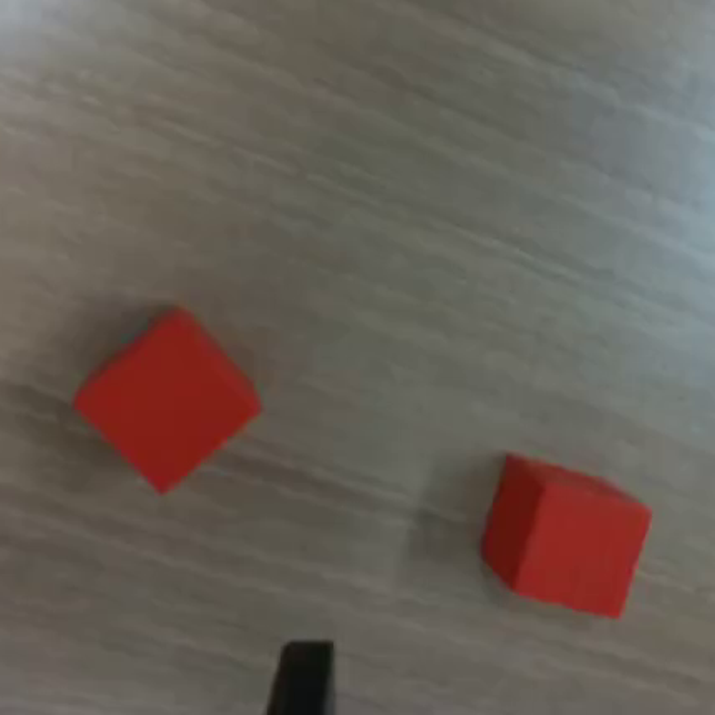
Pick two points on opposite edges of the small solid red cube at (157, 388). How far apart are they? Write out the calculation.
True span ≈ 2.5 cm
Opposite edges: (123, 350), (213, 450)
Apparent span = √((213 − 123)² + (450 − 350)²) = 135 px
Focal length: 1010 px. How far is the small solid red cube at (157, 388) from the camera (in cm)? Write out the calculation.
Distance from the camera = focal length × true span / apparent span = 1010 × 2.5 / 135 = 18.7 cm
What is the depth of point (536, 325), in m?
0.233
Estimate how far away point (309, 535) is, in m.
0.227
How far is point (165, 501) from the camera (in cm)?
22.0
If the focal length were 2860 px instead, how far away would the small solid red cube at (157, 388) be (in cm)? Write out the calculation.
Distance from the camera = focal length × true span / apparent span = 2860 × 2.5 / 135 = 53.0 cm
